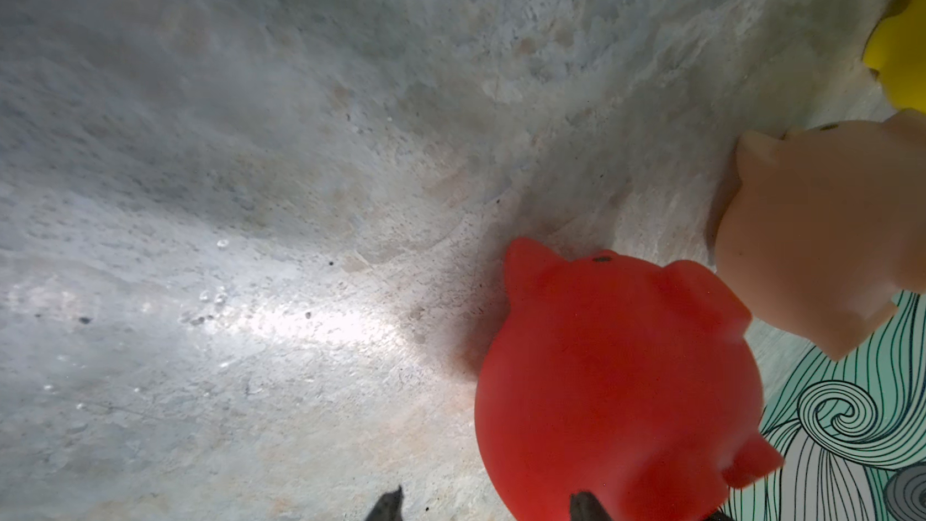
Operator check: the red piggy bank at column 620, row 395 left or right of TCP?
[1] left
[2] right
2
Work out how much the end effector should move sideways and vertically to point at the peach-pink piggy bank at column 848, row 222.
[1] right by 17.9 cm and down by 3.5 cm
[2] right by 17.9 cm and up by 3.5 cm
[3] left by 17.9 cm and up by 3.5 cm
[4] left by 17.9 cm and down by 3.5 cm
2
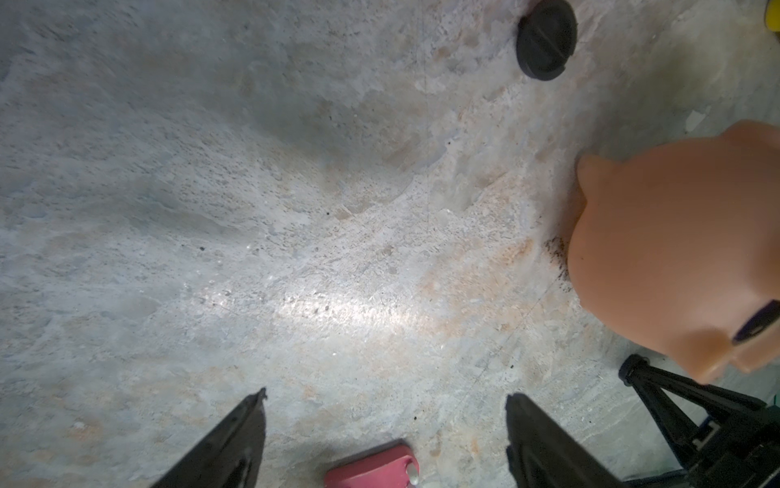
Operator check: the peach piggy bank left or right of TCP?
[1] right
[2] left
1
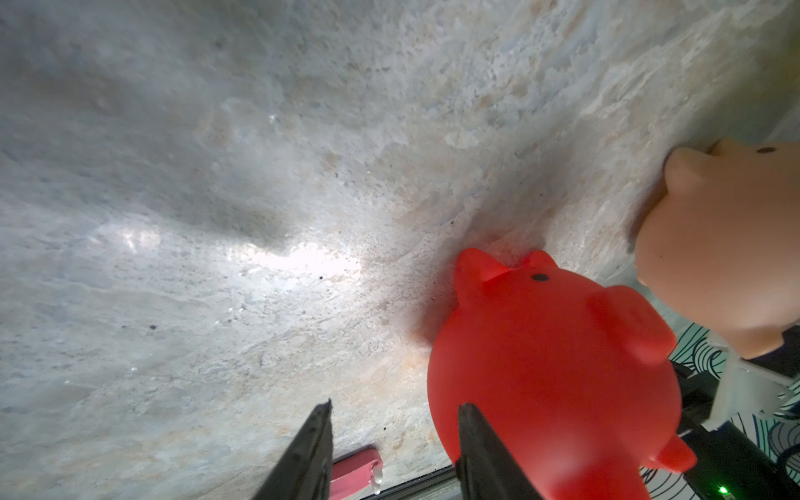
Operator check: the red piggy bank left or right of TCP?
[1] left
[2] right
2
